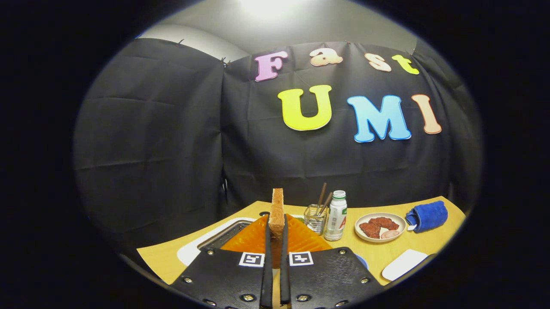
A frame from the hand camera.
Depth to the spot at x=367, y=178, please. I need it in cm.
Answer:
59.9 cm
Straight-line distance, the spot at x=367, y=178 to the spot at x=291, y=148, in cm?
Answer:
44.8 cm
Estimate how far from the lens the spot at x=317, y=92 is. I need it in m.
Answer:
0.690 m
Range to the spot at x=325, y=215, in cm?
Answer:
40.6 cm
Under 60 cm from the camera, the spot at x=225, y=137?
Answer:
no
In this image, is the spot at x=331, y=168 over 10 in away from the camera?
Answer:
yes
